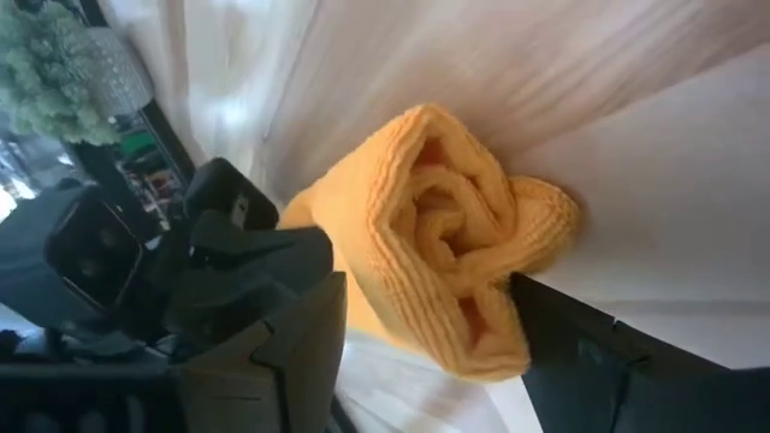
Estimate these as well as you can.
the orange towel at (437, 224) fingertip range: 2.0 cm
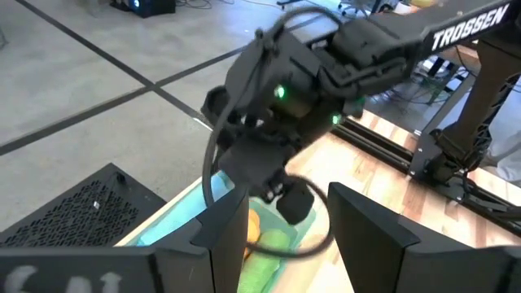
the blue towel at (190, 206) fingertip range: 31.9 cm
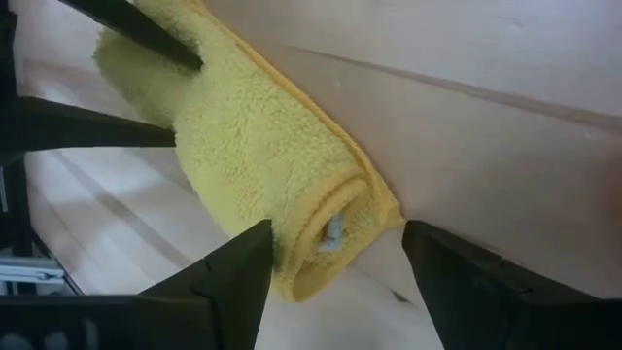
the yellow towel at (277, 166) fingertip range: 3.2 cm
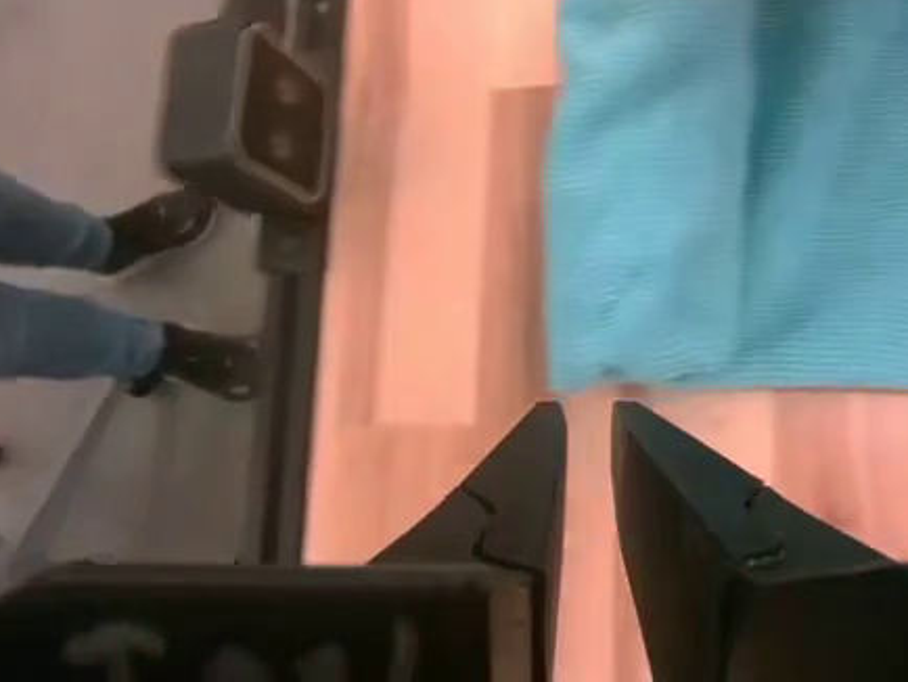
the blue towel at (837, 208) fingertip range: 12.1 cm
